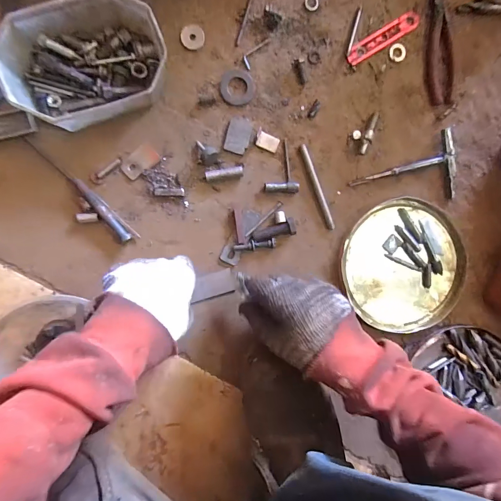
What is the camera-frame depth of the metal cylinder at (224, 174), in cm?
45.8
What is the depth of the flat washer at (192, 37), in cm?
44.4
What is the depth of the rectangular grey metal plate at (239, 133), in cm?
46.1
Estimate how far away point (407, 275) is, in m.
0.482
